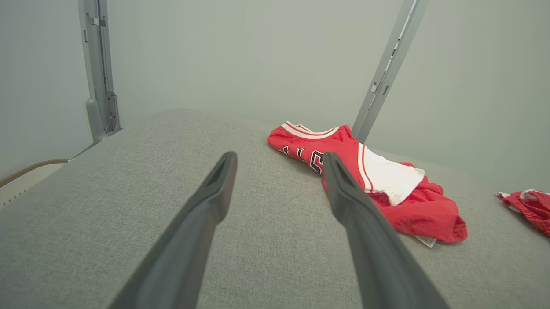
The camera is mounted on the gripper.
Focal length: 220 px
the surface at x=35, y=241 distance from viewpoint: 20 cm
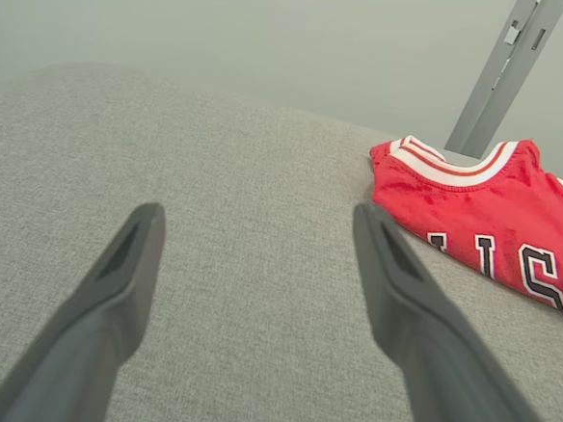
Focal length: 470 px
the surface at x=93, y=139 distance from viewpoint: 38 cm
